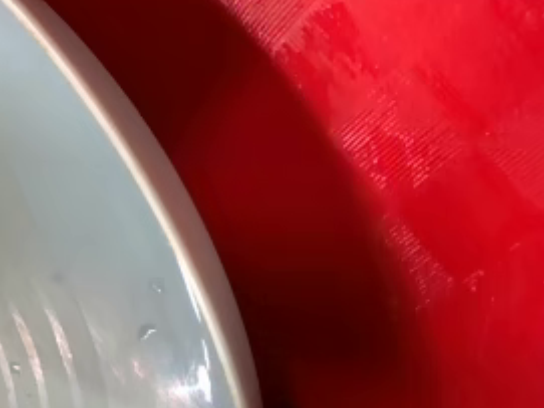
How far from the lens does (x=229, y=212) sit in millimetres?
95

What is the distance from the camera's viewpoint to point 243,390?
3.57 inches

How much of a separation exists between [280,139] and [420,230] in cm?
2.2

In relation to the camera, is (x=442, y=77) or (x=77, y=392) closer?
(x=442, y=77)

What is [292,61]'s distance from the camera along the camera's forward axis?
0.09 m

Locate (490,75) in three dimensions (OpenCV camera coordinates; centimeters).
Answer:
(2.6, -1.5, 7.8)

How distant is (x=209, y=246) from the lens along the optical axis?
0.10m

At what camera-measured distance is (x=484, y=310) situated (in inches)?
3.40

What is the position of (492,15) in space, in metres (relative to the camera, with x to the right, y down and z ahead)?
(0.026, -0.022, 0.076)

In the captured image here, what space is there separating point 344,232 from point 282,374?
0.03 m

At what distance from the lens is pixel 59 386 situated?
0.345ft

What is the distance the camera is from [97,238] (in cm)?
9.5

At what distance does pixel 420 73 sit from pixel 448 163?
1.2 cm

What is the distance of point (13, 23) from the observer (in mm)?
90

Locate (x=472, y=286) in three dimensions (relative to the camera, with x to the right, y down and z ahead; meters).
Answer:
(0.026, 0.011, 0.086)

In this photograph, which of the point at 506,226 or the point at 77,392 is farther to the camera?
the point at 77,392

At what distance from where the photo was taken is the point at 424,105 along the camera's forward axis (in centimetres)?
8.2

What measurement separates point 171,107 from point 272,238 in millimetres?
24

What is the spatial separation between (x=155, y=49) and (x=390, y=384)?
5.9cm
